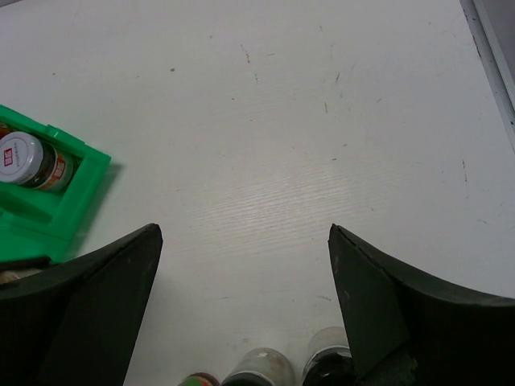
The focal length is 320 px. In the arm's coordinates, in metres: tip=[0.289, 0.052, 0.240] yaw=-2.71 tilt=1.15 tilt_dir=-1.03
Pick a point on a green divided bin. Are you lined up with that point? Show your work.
Green divided bin: pixel (40, 220)
Spot straight below the gripper: (294, 260)
Error right in the image ~ -0.324 m
Error up in the image ~ 0.047 m
Image right, in the arm's axes = (cos(yaw), sin(yaw)) = (cos(-2.71), sin(-2.71)) = (-0.908, -0.418)
Image up, in the arm's axes = (-sin(yaw), cos(yaw)) = (0.418, -0.908)
Move = error right * image right + error up * image up = -0.324 * (-0.908, -0.418) + 0.047 * (0.418, -0.908) = (0.314, 0.093) m
Target = tip + move = (0.289, 0.052) + (0.314, 0.093) = (0.603, 0.145) m
Length of the move = sqrt(0.314**2 + 0.093**2) = 0.327 m
Lined up (within 0.02 m)? 0.327 >= 0.02, so no
